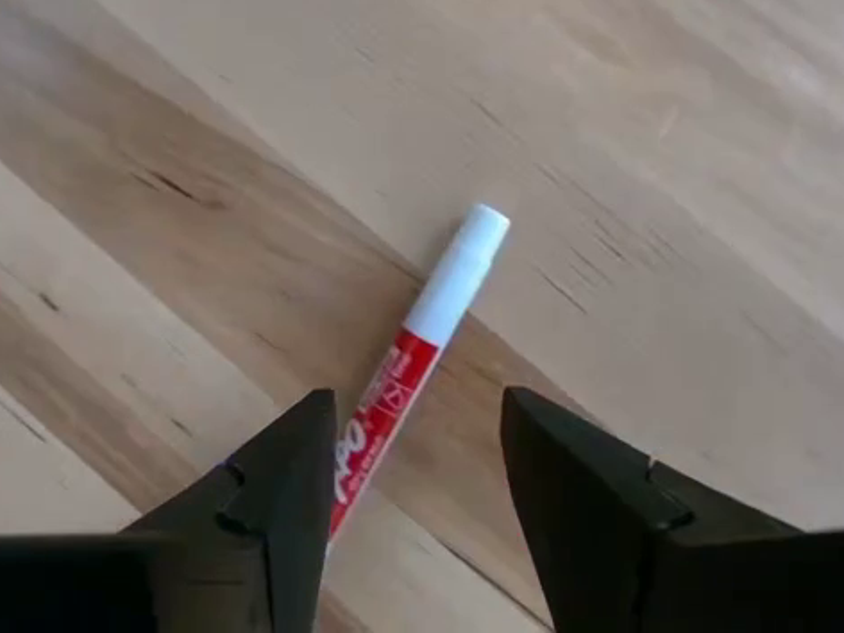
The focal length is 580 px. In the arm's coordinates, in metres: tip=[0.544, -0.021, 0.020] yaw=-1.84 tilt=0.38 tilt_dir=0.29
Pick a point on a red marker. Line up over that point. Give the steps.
Red marker: pixel (440, 308)
Going straight down, the gripper lands at: (434, 392)
Gap right in the picture ~ 0.001 m
Gap up in the picture ~ 0.019 m
Picture right, in the arm's axes = (cos(yaw), sin(yaw)) = (cos(-1.84), sin(-1.84)) = (-0.266, -0.964)
Picture up, in the arm's axes = (-sin(yaw), cos(yaw)) = (0.964, -0.266)
Move = gap right * picture right + gap up * picture up = 0.001 * (-0.266, -0.964) + 0.019 * (0.964, -0.266) = (0.018, -0.006) m
New position = tip + move = (0.544, -0.021) + (0.018, -0.006) = (0.562, -0.027) m
Distance to move = sqrt(0.018**2 + (-0.006)**2) = 0.019 m
Already lined up (within 0.02 m)? 0.019 < 0.02, so yes
